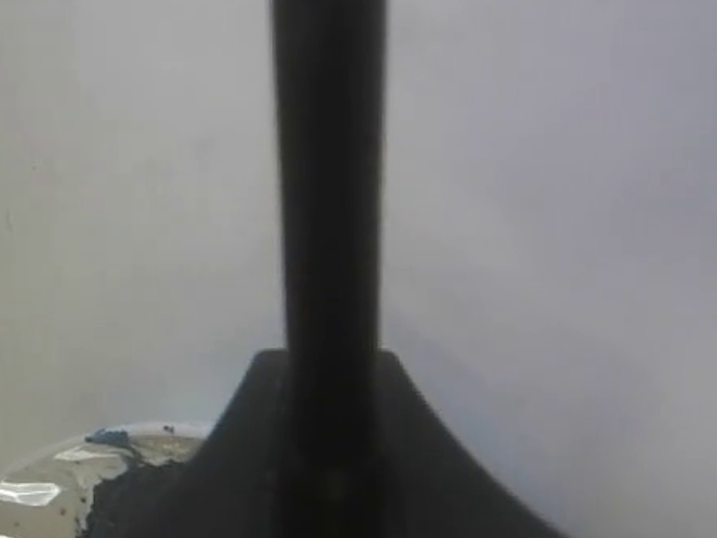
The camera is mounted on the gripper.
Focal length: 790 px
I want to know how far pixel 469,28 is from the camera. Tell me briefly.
The depth of pixel 469,28 is 13.5 cm.
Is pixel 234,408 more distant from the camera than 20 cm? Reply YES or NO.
NO
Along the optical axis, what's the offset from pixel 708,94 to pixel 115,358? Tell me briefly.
With pixel 708,94 set to zero depth, pixel 115,358 sits at 14.8 cm.
